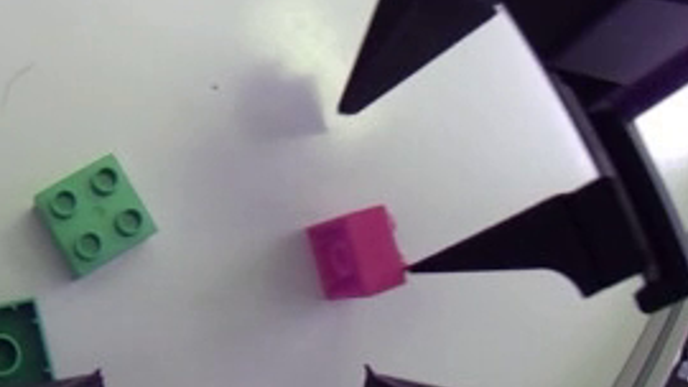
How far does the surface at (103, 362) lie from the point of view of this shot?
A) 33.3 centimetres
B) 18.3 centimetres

B

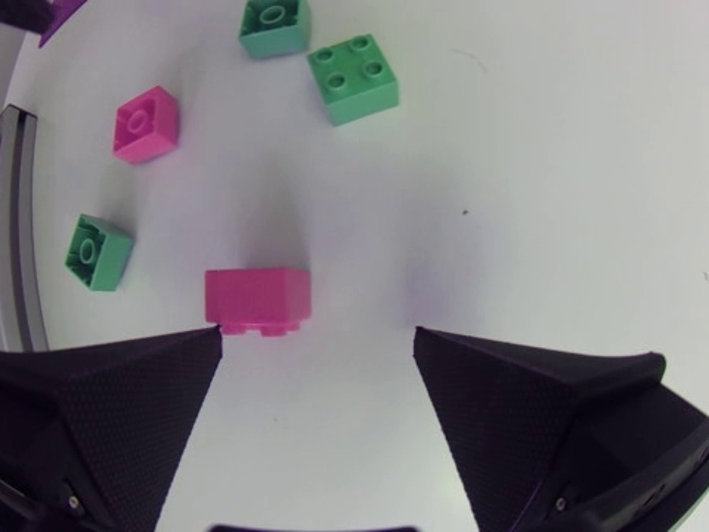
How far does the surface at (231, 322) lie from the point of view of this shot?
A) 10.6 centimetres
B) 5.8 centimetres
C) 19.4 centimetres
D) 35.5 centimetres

A

